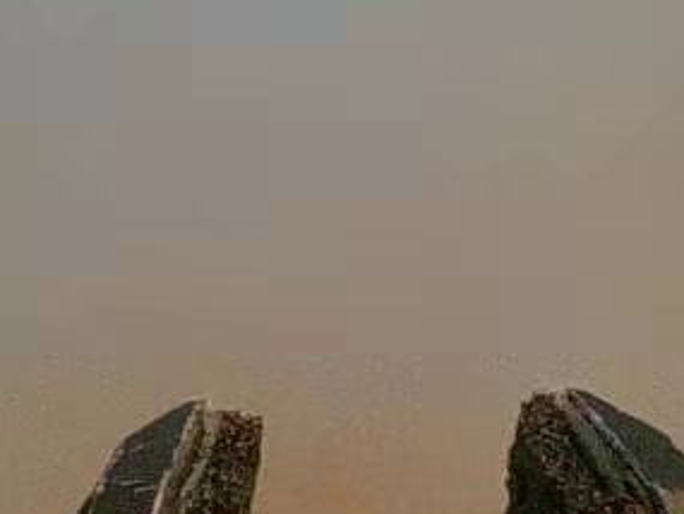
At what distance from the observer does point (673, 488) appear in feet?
0.267

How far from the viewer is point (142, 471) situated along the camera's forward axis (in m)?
0.086

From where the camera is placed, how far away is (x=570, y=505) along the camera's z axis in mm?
87

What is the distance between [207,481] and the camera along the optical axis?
0.299 ft
